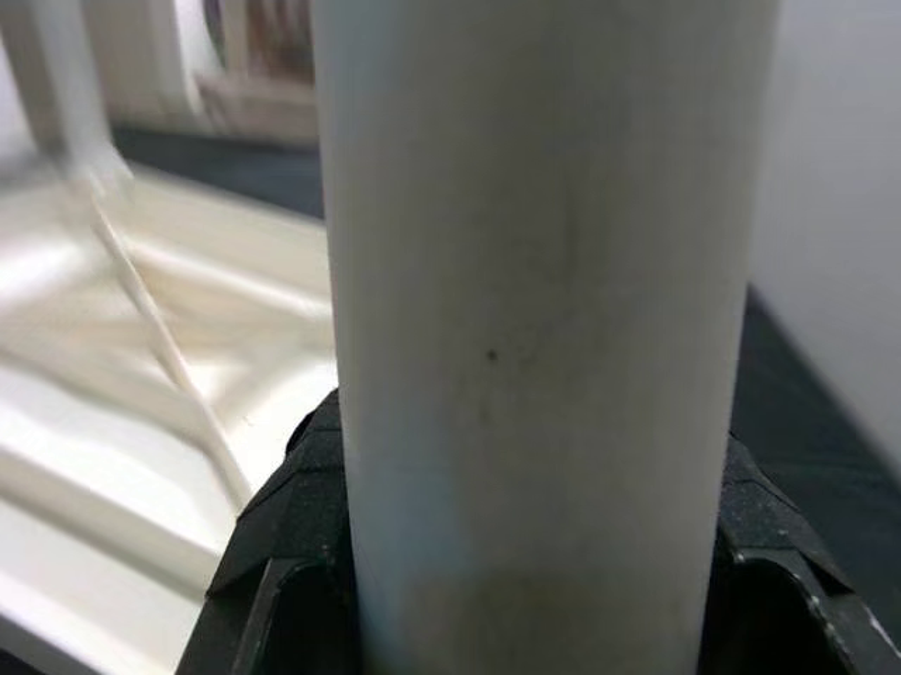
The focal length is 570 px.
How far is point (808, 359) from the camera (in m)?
0.476
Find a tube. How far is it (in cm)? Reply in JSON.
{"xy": [537, 283], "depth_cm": 5.1}
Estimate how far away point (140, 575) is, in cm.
21.9
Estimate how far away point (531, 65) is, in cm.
4.7
